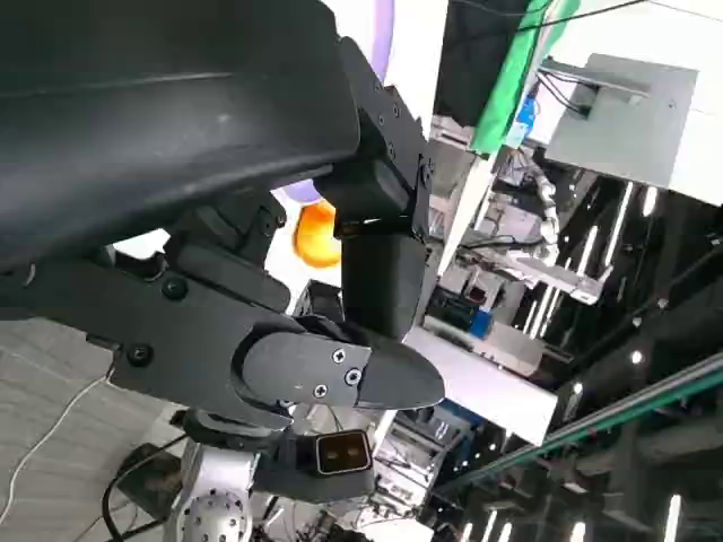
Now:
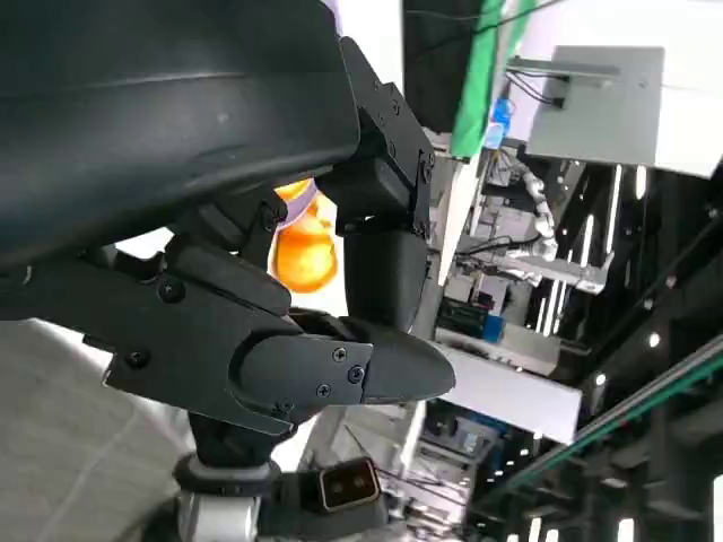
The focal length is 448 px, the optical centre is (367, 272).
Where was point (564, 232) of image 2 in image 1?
[566, 238]
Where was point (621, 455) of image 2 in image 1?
[586, 463]
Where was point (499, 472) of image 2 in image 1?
[466, 463]
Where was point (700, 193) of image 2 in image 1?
[707, 220]
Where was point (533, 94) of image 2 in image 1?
[561, 99]
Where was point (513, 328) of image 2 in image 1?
[501, 326]
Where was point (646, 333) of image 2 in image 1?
[630, 350]
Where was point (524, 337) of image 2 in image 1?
[510, 336]
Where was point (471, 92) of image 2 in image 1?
[502, 88]
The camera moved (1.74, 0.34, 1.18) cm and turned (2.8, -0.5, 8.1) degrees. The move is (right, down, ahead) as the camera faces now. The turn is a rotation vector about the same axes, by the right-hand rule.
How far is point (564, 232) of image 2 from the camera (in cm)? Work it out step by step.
Same point in image 1: (566, 238)
Lens distortion: small
Corrected for the turn = (566, 238) rotated by (-2.8, 0.5, -8.1) degrees = (565, 232)
Parallax in x = 565 - 564 = 1 px, too small to triangulate
Depth ≈ 515.1 cm
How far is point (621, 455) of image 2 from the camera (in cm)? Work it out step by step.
Same point in image 1: (586, 463)
Lens distortion: small
Corrected for the turn = (586, 463) rotated by (-2.8, 0.5, -8.1) degrees = (622, 456)
Parallax in x = 622 - 621 = 1 px, too small to triangulate
Depth ≈ 343.0 cm
